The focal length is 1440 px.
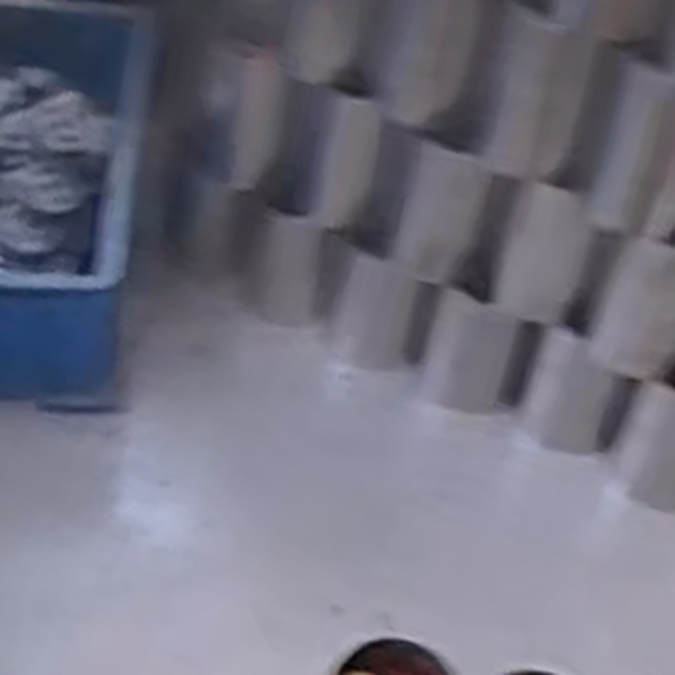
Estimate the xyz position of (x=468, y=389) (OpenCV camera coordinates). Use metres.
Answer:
(0.111, 0.045, 1.239)

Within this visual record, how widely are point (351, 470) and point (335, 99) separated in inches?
12.42

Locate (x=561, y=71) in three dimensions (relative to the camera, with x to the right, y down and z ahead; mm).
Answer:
(152, -181, 1013)

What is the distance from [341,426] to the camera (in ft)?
4.09

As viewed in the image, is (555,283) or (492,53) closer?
(492,53)

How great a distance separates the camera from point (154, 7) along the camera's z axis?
53.63 inches

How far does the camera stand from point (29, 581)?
3.678 feet

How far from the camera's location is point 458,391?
1.24 m

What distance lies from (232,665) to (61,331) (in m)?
0.31

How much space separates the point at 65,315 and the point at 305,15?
307 millimetres

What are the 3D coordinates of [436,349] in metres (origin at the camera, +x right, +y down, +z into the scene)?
(0.083, 0.011, 1.223)

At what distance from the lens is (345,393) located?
1258mm

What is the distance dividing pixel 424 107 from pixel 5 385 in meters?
0.41

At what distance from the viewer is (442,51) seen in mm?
1041

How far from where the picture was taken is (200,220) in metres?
1.28

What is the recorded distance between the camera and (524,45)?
1012mm

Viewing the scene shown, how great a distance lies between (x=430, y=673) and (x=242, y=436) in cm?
32.6

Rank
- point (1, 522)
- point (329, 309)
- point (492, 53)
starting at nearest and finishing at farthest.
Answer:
point (492, 53) < point (1, 522) < point (329, 309)

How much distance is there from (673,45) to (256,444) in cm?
47.2

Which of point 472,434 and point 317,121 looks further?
point 472,434

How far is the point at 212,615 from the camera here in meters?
1.10

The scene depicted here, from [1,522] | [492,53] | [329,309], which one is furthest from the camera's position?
[329,309]

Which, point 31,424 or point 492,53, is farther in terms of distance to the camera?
point 31,424
